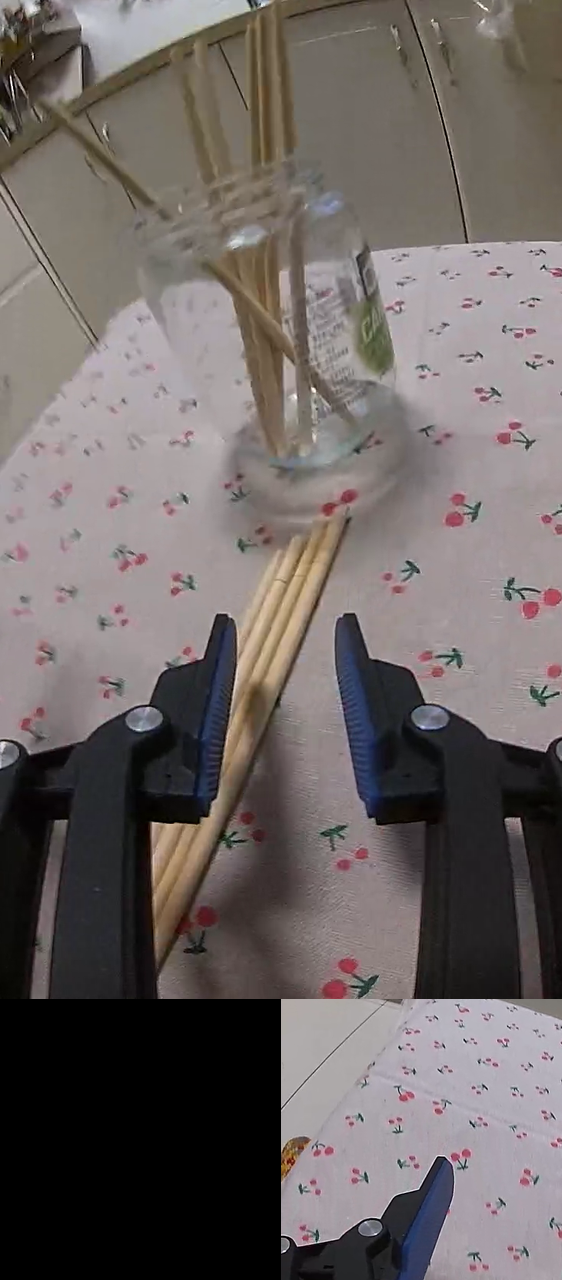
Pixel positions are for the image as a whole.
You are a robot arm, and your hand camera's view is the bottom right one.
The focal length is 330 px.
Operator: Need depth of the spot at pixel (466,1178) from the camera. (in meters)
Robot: 0.203 meters
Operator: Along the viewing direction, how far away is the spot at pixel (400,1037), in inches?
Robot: 11.3 inches
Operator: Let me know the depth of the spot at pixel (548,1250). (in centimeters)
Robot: 17.3 centimeters
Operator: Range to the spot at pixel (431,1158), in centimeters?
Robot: 21.0 centimeters
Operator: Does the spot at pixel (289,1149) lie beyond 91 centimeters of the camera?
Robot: no
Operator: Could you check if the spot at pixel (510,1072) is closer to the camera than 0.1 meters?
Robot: no
